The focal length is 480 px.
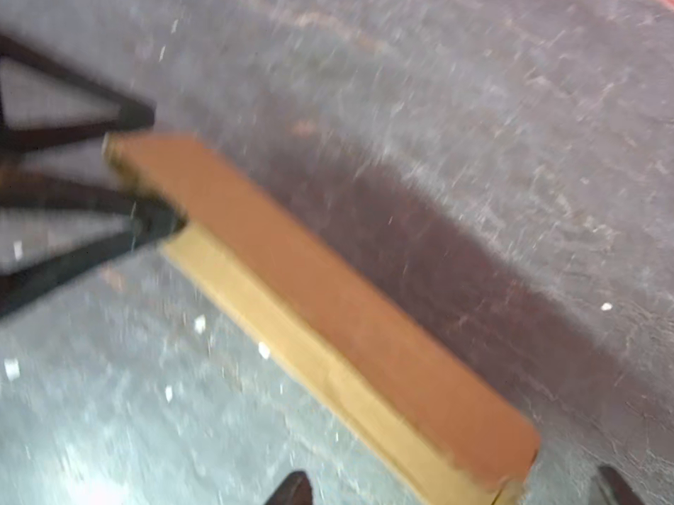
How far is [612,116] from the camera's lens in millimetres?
369

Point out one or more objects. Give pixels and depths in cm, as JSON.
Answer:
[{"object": "box", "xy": [346, 314], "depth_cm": 18.1}]

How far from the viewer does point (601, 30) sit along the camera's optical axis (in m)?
0.40

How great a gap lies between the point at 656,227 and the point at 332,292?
0.29m

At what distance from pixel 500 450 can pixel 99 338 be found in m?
0.29

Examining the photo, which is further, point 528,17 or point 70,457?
point 528,17

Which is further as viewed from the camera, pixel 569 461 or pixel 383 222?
pixel 383 222

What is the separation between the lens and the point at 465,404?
0.16m

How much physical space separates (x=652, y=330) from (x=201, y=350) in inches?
12.36

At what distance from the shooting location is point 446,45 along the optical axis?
41.8 cm

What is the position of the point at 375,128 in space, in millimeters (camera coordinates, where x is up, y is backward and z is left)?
(97, -397, -35)

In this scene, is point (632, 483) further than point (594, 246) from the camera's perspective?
No

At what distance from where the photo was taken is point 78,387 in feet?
1.17

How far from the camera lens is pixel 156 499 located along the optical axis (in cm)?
32.4

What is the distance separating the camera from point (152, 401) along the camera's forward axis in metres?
0.34

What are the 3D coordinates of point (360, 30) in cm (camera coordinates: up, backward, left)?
(19.2, -43.6, -2.4)

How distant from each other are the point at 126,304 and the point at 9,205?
0.20 meters

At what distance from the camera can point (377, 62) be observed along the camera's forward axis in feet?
1.38
